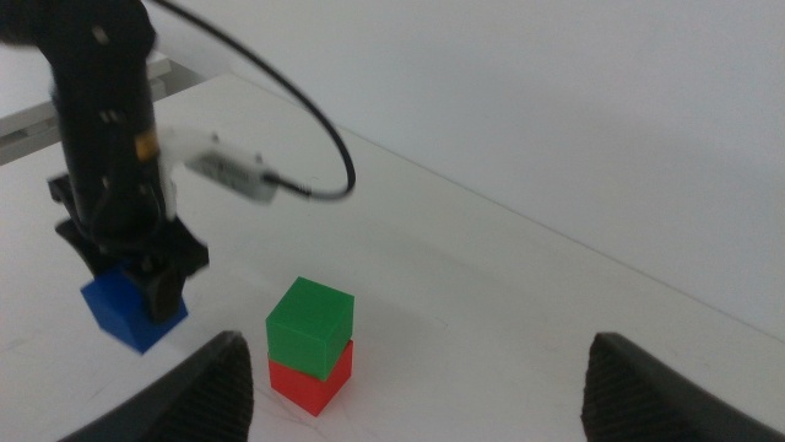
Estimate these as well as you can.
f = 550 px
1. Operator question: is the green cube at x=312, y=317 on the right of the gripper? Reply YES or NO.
NO
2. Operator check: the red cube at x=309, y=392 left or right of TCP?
left
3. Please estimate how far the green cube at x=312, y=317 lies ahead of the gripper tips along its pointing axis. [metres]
about 0.268 metres
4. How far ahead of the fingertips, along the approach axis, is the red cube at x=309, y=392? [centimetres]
about 27.7 centimetres
